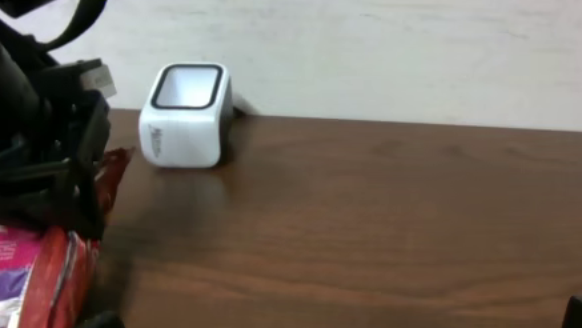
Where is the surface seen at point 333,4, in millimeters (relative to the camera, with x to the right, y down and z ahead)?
(55, -199, 550)

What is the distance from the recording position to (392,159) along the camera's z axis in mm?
509

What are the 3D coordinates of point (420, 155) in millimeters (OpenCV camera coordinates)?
(157, -10, 513)

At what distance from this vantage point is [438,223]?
1.297ft

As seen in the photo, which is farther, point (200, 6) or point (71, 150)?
point (200, 6)

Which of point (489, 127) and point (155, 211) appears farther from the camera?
point (489, 127)

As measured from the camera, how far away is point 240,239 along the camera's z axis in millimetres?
387

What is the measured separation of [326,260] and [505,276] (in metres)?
0.146

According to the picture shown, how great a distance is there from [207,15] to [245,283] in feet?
1.265

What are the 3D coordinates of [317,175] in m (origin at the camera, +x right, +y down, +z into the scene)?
(0.031, 0.013, 0.483)

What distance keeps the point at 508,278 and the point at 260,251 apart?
205mm

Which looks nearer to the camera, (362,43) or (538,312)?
(538,312)

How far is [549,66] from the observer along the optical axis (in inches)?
20.88

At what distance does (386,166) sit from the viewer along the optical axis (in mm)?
496

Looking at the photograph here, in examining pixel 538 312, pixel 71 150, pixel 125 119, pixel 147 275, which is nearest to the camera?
pixel 71 150

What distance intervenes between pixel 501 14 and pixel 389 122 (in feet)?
0.638

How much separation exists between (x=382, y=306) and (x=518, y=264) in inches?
5.03

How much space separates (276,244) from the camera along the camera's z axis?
0.379 m

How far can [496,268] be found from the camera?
33.7 centimetres

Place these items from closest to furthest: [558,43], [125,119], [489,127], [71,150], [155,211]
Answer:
1. [71,150]
2. [155,211]
3. [558,43]
4. [489,127]
5. [125,119]

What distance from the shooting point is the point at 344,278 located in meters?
0.338

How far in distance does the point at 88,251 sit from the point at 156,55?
379 mm

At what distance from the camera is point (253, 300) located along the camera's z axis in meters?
0.323
